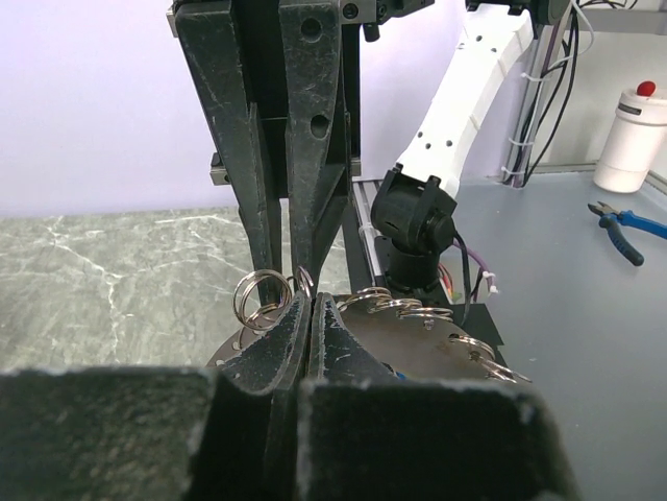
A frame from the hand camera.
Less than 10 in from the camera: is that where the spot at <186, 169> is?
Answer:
No.
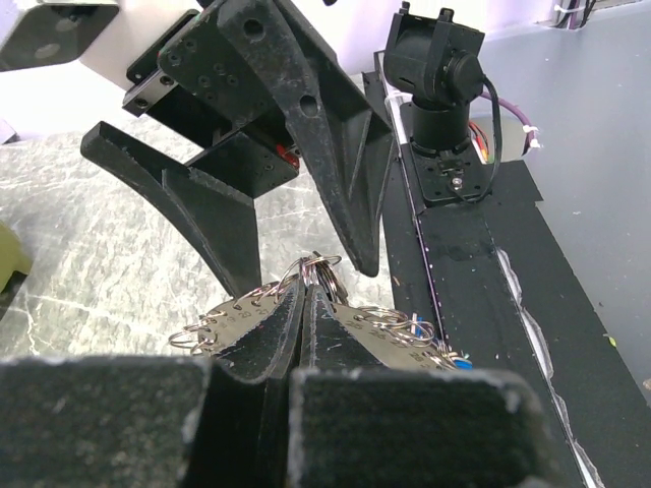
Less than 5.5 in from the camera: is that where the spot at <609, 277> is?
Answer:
No.
